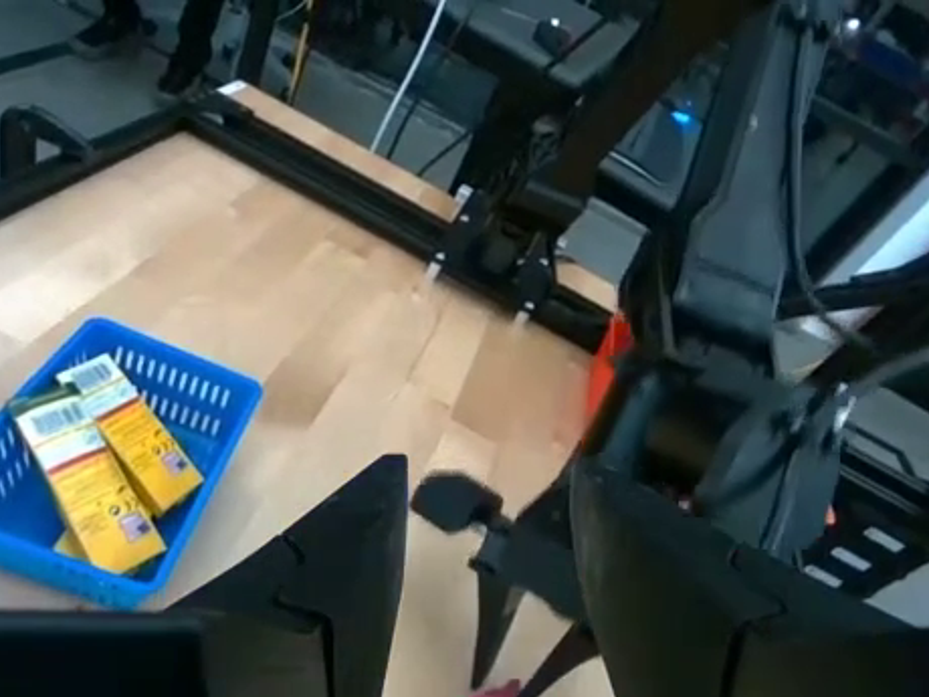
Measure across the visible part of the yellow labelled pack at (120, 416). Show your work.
Actual span ≈ 9.6 cm
Edges: (81, 363), (181, 500)
Apparent span = √((181 - 81)² + (500 - 363)²) = 170 px
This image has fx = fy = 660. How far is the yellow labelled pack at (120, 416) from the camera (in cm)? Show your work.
Distance = focal length · actual span / apparent span = 660 · 9.6 / 170 = 37.3 cm
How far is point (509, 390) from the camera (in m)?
0.61
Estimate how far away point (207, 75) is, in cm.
253.9
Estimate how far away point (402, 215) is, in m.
0.74
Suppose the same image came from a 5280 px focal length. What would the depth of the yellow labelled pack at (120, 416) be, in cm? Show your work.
Distance = focal length · actual span / apparent span = 5280 · 9.6 / 170 = 298.2 cm
